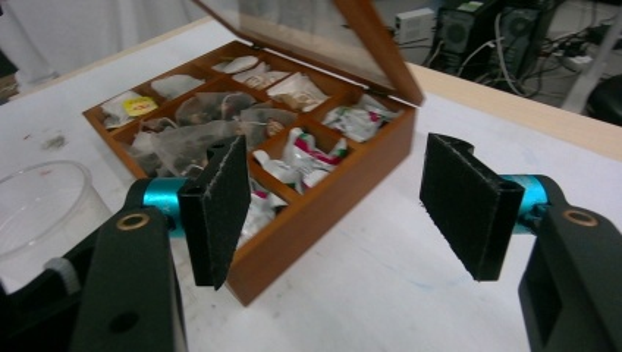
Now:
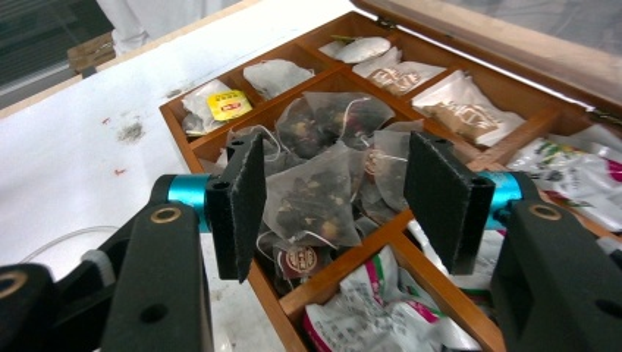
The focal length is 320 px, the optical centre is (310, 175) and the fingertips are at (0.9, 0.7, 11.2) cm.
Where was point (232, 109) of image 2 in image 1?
[142, 108]
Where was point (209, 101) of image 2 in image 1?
[124, 105]
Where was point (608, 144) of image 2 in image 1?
[371, 104]
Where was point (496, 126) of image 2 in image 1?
[316, 102]
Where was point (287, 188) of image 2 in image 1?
[181, 147]
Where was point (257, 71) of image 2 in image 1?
[162, 83]
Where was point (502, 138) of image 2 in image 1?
[316, 107]
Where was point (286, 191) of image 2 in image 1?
[180, 149]
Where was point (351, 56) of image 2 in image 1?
[230, 68]
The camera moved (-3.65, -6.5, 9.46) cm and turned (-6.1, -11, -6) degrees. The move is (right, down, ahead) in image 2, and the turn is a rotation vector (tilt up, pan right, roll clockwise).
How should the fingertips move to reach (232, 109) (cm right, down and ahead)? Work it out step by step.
Same point in image 1: (142, 108)
Lens distortion: small
With the camera's turn undone = (142, 108) rotated by (6.1, 11, 6) degrees = (219, 64)
Parallax in y = 64 − 109 = -45 px
Pixels from centre = 64 − 175 = -111 px
Depth = (focal length × move down − pixels from centre × move ahead) / parallax = (320 × (-6.5) − (-111) × 9.46) / (-45) = (-2080 − (-1050.06)) / (-45) = -1029.94 / (-45) = 22.9 cm
Right of the camera = (x − centre x) × depth / focal length = (232 − 310) × 22.9 / 320 = -5.6 cm
Down from the camera = (y − centre y) × depth / focal length = (109 − 175) × 22.9 / 320 = -4.7 cm
Offset = (right, down, depth) − fingertips = (-5.6, -4.7, 22.9) − (0.9, 0.7, 11.2) = (-6.5, -5.4, 11.7) cm
Would closing now pinch that exact spot? no
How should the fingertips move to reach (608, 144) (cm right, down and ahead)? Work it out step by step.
Same point in image 1: (371, 104)
Lens distortion: small
With the camera's turn undone = (371, 104) rotated by (6.1, 11, 6) degrees = (451, 73)
Parallax in x = 451 − 608 = -157 px
Pixels from centre = 451 − 310 = 141 px
Depth = (focal length × move right − pixels from centre × move ahead) / parallax = (320 × (-3.65) − 141 × 9.46) / (-157) = (-1168 − 1333.86) / (-157) = -2501.86 / (-157) = 15.9 cm
Right of the camera = (x − centre x) × depth / focal length = (608 − 310) × 15.9 / 320 = 14.8 cm
Down from the camera = (y − centre y) × depth / focal length = (144 − 175) × 15.9 / 320 = -1.5 cm
Offset = (right, down, depth) − fingertips = (14.8, -1.5, 15.9) − (0.9, 0.7, 11.2) = (13.9, -2.2, 4.7) cm
Would closing now pinch that exact spot? no
